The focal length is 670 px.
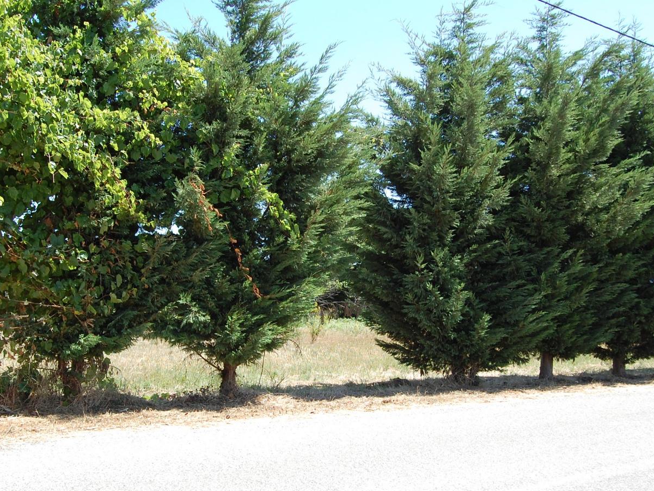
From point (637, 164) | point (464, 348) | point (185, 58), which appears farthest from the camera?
point (637, 164)

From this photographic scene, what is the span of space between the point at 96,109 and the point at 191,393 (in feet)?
13.0

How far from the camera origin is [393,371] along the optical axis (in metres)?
13.6

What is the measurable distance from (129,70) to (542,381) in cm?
892

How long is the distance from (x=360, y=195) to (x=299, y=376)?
12.4 feet

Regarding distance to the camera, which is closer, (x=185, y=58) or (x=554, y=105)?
(x=185, y=58)

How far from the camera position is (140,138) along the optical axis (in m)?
7.69

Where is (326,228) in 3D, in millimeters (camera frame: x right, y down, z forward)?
(-13, -219, 8890)

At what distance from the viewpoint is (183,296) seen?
25.8 feet

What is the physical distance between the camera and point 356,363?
15412 mm

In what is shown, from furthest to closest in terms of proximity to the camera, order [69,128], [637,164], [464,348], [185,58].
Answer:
1. [637,164]
2. [464,348]
3. [185,58]
4. [69,128]

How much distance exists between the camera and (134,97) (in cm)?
792

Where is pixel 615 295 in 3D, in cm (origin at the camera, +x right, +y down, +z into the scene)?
(527, 93, 1248)

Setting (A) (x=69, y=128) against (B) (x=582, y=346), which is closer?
(A) (x=69, y=128)

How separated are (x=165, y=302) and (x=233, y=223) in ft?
4.23

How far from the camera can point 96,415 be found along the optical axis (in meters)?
7.45

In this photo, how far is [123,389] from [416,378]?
5657 millimetres

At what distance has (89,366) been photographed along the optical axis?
7.90m

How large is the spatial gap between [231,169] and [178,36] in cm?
195

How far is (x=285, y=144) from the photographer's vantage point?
862 cm

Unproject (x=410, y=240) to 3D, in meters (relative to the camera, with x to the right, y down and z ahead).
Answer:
(1.26, -0.07, 10.17)

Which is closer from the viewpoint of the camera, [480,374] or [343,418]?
[343,418]

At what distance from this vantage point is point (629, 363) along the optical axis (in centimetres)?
1529
